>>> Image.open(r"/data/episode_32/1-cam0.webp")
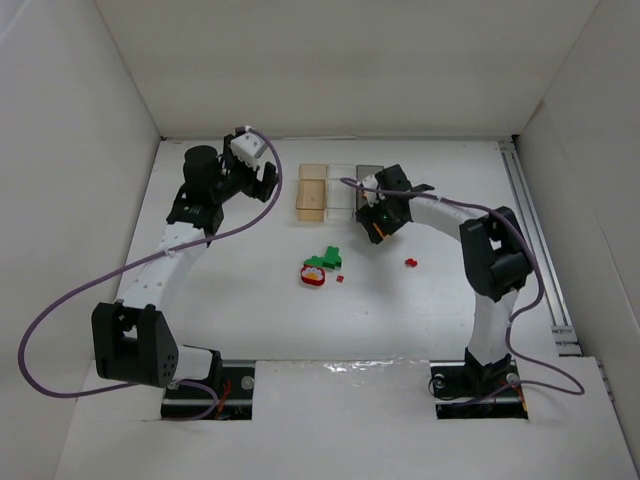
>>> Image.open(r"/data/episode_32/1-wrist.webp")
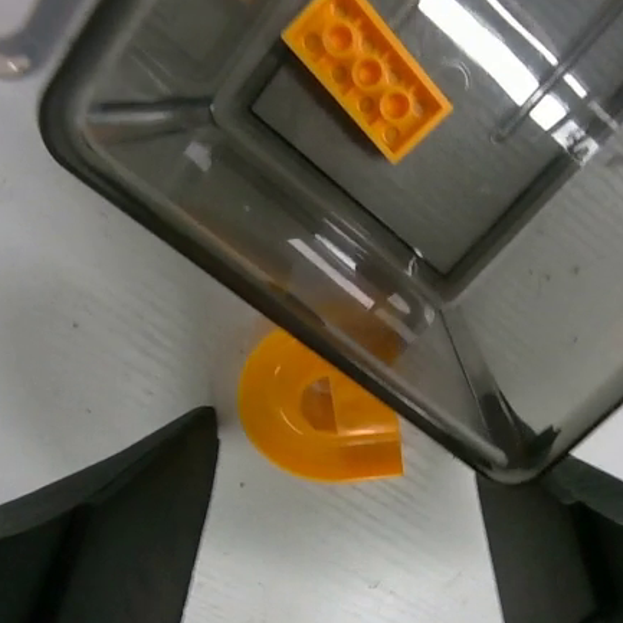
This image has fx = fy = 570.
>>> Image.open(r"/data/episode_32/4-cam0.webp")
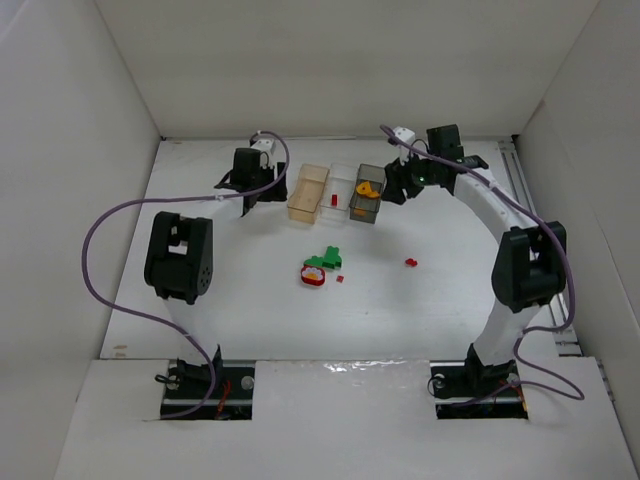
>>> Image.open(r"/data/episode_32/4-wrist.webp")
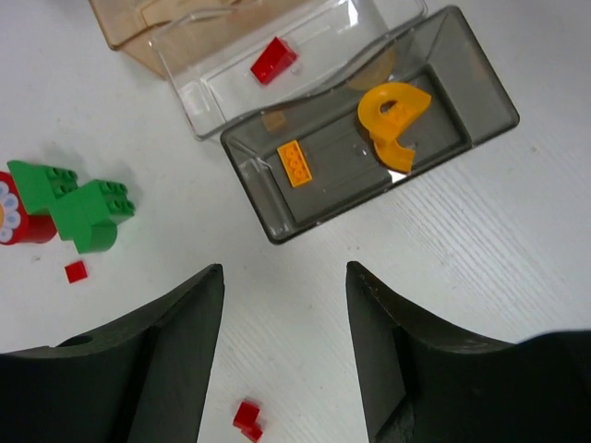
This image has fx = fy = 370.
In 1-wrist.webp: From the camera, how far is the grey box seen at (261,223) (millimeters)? Seen from the camera, the grey box seen at (261,223) lies at a depth of 91 millimeters.
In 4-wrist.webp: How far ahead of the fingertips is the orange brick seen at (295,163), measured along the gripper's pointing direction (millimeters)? The approach-axis offset between the TCP and the orange brick seen at (295,163) is 132 millimeters.
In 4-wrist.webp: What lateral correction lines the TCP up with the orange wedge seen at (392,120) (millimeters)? Measured left/right from the fingertips, the orange wedge seen at (392,120) sits 73 millimeters right.
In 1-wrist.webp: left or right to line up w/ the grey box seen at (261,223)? The lateral correction needed for the grey box seen at (261,223) is to the left.
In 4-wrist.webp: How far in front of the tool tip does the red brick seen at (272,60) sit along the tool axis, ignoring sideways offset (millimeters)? Along where the gripper points, the separation between its tips and the red brick seen at (272,60) is 187 millimeters.
